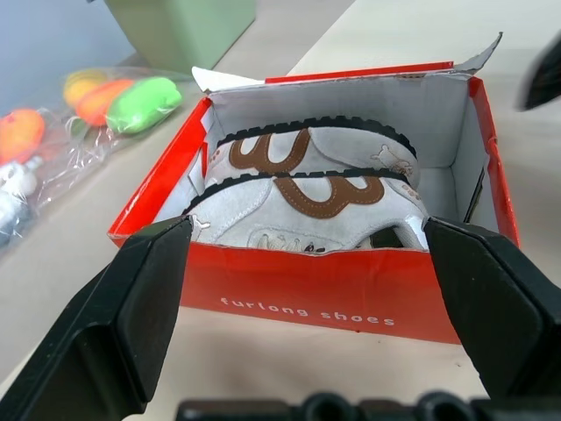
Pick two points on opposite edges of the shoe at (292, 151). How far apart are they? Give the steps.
Physical size ≈ 13.6 cm
Endpoints: (215, 151), (415, 152)
Apparent size = √((415 − 215)² + (152 − 151)²) = 200 px
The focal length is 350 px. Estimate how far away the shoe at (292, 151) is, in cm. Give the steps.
Depth = focal length × physical size / apparent size = 350 × 13.6 / 200 = 23.8 cm
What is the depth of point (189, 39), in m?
0.445
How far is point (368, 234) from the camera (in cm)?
17.1
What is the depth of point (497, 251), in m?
0.072
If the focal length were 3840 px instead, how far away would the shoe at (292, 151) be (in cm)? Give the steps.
Depth = focal length × physical size / apparent size = 3840 × 13.6 / 200 = 261.1 cm
